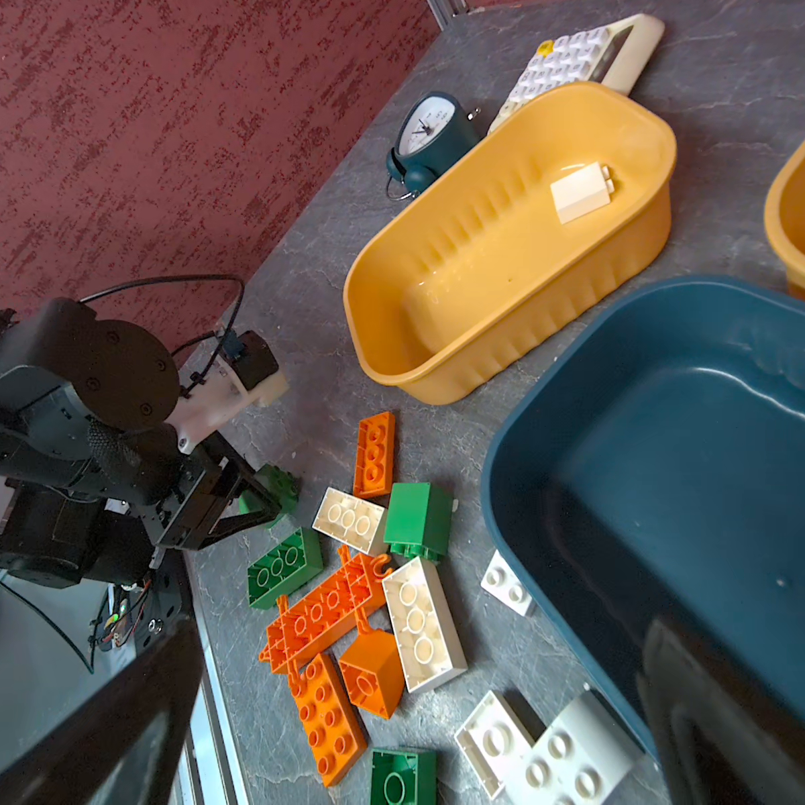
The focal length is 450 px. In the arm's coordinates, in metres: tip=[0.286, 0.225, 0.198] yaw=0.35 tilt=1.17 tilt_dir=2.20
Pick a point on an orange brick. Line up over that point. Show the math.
Orange brick: at (335, 733)
Where the gripper would land: (618, 704)
Error right in the image ~ -0.173 m
Error up in the image ~ -0.011 m
Image right, in the arm's axes = (cos(yaw), sin(yaw)) = (cos(0.35), sin(0.35)) = (0.939, 0.343)
Image up, in the arm's axes = (-sin(yaw), cos(yaw)) = (-0.343, 0.939)
Move = error right * image right + error up * image up = -0.173 * (0.939, 0.343) + (-0.011) * (-0.343, 0.939) = (-0.159, -0.070) m
Target = tip + move = (0.286, 0.225) + (-0.159, -0.070) = (0.127, 0.155) m
Length of the move = sqrt((-0.159)**2 + (-0.070)**2) = 0.174 m
Lined up before the move (within 0.02 m)? 0.174 >= 0.02, so no
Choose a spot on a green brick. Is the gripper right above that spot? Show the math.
Green brick: at (290, 565)
Where the gripper would land: (618, 704)
Error right in the image ~ -0.222 m
Error up in the image ~ 0.089 m
Image right, in the arm's axes = (cos(yaw), sin(yaw)) = (cos(0.35), sin(0.35)) = (0.939, 0.343)
Image up, in the arm's axes = (-sin(yaw), cos(yaw)) = (-0.343, 0.939)
Move = error right * image right + error up * image up = -0.222 * (0.939, 0.343) + 0.089 * (-0.343, 0.939) = (-0.239, 0.007) m
Target = tip + move = (0.286, 0.225) + (-0.239, 0.007) = (0.047, 0.232) m
Length of the move = sqrt((-0.239)**2 + 0.007**2) = 0.239 m
Lined up (within 0.02 m)? 0.239 >= 0.02, so no
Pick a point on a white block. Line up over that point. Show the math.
White block: at (433, 661)
Where the gripper would land: (618, 704)
Error right in the image ~ -0.094 m
Error up in the image ~ 0.020 m
Image right, in the arm's axes = (cos(yaw), sin(yaw)) = (cos(0.35), sin(0.35)) = (0.939, 0.343)
Image up, in the arm's axes = (-sin(yaw), cos(yaw)) = (-0.343, 0.939)
Move = error right * image right + error up * image up = -0.094 * (0.939, 0.343) + 0.020 * (-0.343, 0.939) = (-0.095, -0.013) m
Target = tip + move = (0.286, 0.225) + (-0.095, -0.013) = (0.191, 0.212) m
Length of the move = sqrt((-0.095)**2 + (-0.013)**2) = 0.096 m
Lined up before the move (within 0.02 m)? 0.096 >= 0.02, so no
